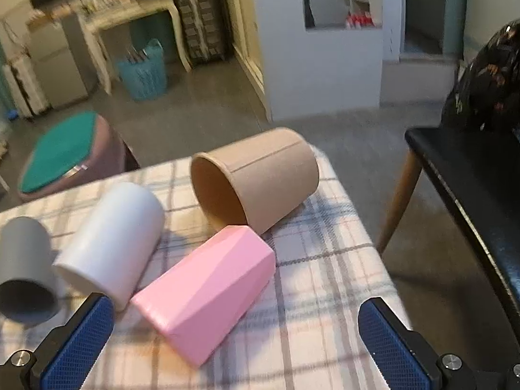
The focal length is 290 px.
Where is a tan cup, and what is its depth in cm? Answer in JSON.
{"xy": [257, 181], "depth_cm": 22.1}
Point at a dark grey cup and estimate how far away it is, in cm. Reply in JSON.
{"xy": [24, 268], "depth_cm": 21.0}
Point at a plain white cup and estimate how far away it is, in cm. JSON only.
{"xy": [114, 240], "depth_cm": 21.8}
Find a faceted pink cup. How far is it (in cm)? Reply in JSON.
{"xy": [205, 297], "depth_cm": 17.6}
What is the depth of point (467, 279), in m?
0.687
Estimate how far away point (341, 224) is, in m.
0.265
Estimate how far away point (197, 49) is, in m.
2.067
